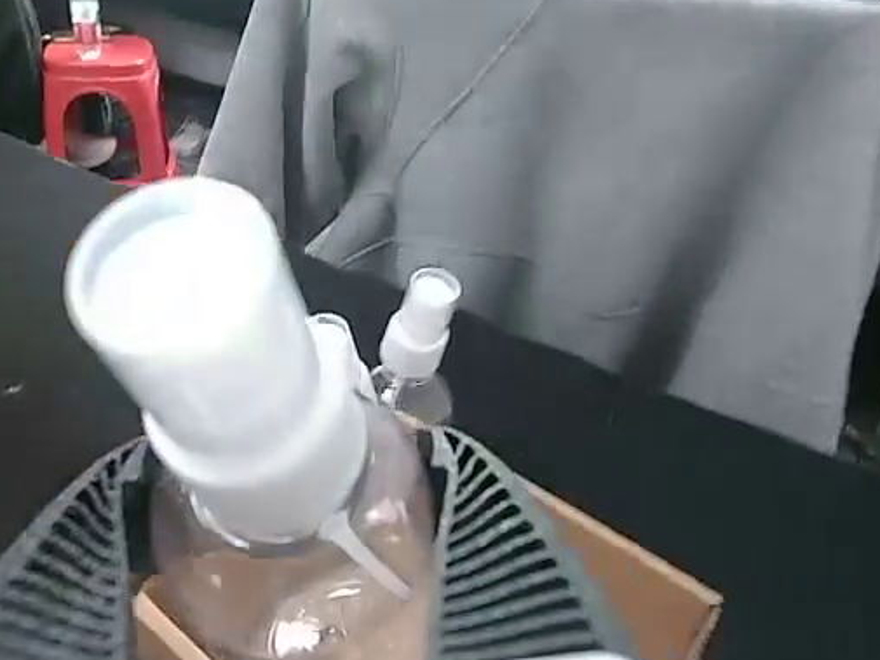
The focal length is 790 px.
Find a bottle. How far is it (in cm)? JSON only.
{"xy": [408, 383], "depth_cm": 30.5}
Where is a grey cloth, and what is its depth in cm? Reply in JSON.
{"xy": [640, 159], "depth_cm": 61.2}
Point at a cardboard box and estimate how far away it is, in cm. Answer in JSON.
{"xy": [664, 606], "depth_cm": 30.3}
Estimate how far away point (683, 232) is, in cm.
64.8
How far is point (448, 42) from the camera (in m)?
0.634
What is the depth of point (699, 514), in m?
0.384
